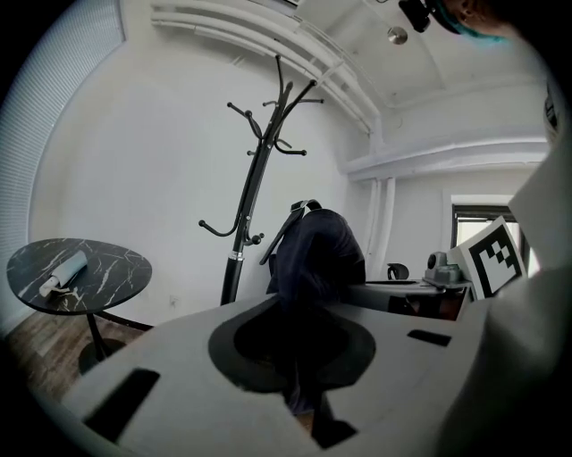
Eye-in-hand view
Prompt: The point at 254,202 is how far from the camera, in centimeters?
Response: around 40.5 centimeters

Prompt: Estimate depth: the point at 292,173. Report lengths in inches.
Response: around 47.2 inches

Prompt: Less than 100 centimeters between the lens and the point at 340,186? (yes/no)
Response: no

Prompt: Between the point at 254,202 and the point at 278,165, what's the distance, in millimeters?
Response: around 859 millimeters

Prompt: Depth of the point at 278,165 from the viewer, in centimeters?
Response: around 112.5 centimeters

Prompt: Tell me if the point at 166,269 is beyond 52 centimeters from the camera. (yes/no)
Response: yes

